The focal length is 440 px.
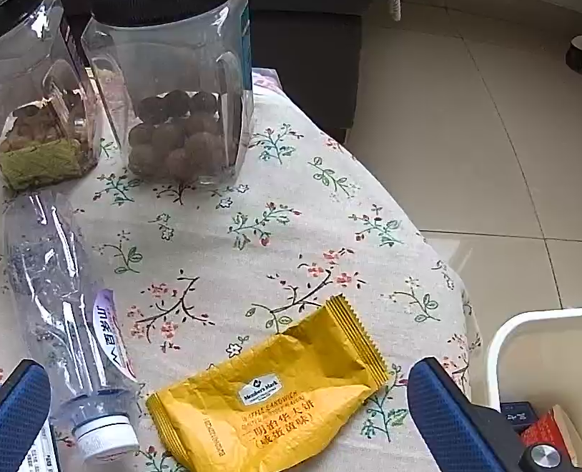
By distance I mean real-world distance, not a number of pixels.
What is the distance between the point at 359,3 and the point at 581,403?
521mm

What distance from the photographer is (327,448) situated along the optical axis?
0.226 m

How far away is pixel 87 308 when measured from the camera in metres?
0.218

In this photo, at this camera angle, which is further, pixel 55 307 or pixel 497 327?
pixel 497 327

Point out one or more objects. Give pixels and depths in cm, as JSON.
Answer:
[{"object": "bottle", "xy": [74, 319], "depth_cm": 21.2}, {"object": "yellow wrapper", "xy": [267, 405], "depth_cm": 23.3}]

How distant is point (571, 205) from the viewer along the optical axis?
68.0cm

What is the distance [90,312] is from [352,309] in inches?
5.72

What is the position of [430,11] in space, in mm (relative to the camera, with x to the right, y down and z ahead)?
(392, -598, 1036)

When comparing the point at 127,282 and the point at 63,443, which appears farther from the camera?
the point at 127,282

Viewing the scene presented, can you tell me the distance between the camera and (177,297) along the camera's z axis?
276 mm

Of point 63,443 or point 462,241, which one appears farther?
point 462,241

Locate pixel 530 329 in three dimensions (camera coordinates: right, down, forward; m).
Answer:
(0.169, 0.063, 0.270)

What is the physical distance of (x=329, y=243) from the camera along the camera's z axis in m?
0.304

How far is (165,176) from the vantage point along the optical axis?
32.1 cm

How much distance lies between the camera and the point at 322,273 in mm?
290

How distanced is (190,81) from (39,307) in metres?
0.163

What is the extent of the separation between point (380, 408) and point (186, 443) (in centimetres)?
11.2

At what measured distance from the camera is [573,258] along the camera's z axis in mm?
619
